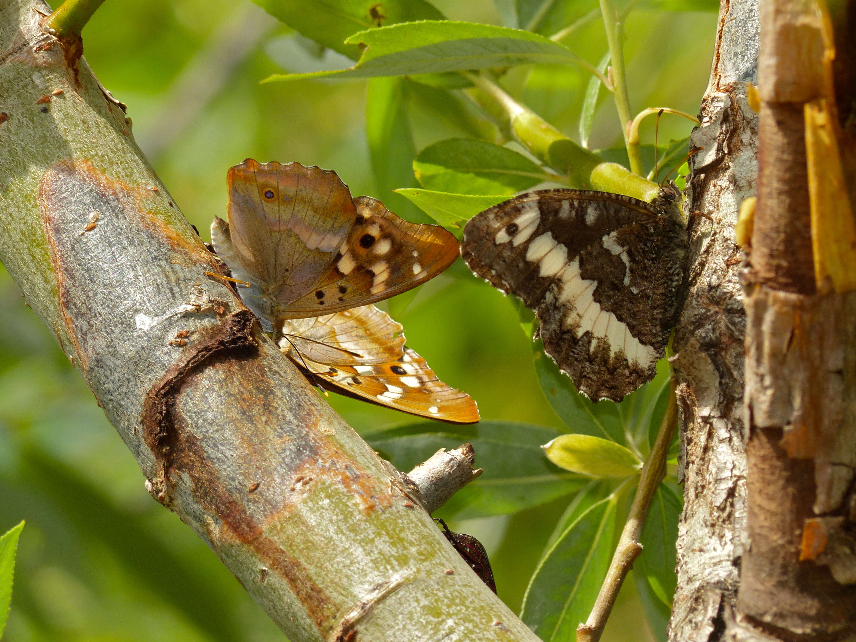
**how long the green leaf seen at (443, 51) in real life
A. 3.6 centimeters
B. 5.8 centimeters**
B.

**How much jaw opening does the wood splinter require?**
0.7 centimeters

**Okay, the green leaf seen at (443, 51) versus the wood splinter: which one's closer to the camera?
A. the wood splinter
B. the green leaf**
A.

